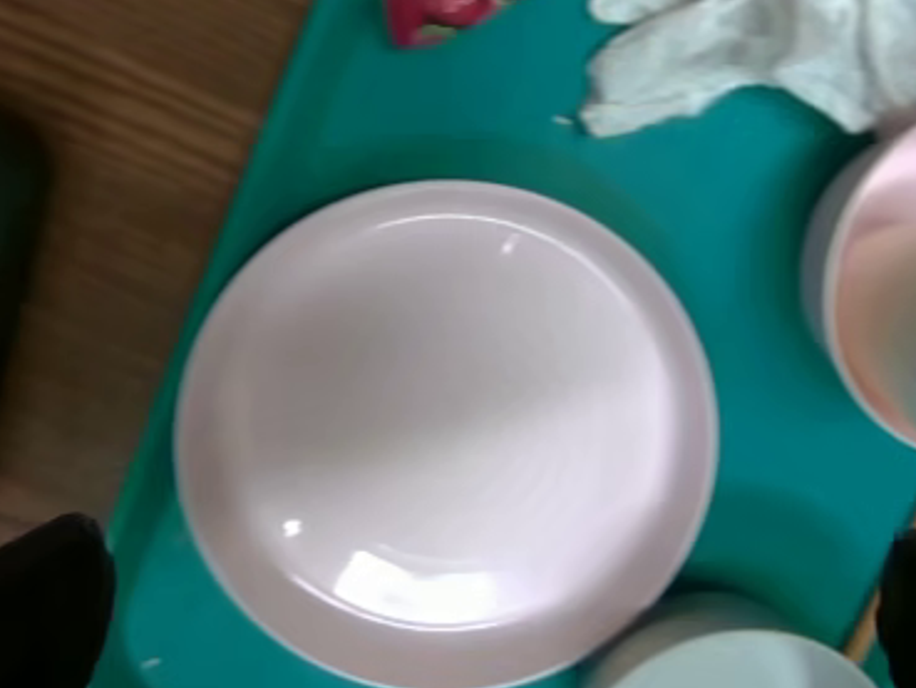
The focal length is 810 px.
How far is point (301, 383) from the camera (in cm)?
29.0
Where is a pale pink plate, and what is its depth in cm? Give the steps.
Position in the image: (450, 406)
Edges: (177, 437), (716, 437)
Apparent size = 716 - 177 = 539 px
Actual size ≈ 19.2 cm
Distance from the camera = focal length × actual size / apparent size = 810 × 19.2 / 539 = 28.9 cm
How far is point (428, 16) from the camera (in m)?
0.256
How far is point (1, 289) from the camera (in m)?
0.276
